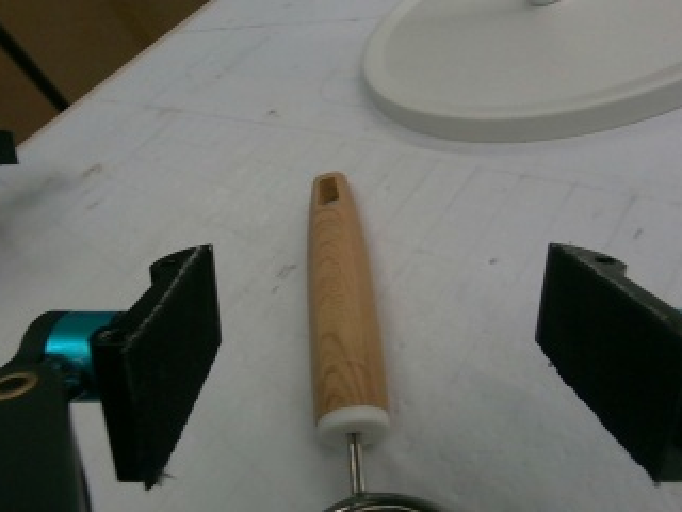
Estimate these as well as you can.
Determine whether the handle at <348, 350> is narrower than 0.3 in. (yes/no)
No.
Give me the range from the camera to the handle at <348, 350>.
Approximately 5.4 in.
